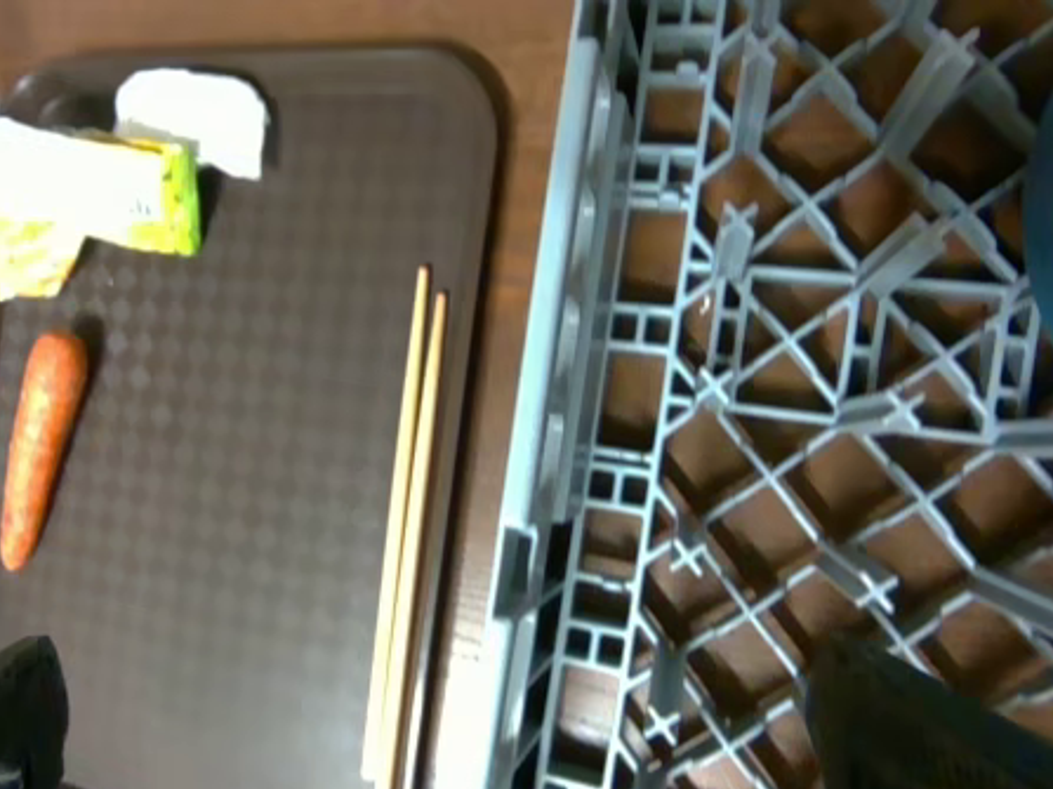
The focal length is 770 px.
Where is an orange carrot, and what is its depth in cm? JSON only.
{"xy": [57, 361], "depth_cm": 39.5}
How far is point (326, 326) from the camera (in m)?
0.38
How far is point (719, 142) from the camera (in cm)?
31.6
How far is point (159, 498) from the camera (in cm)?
40.2
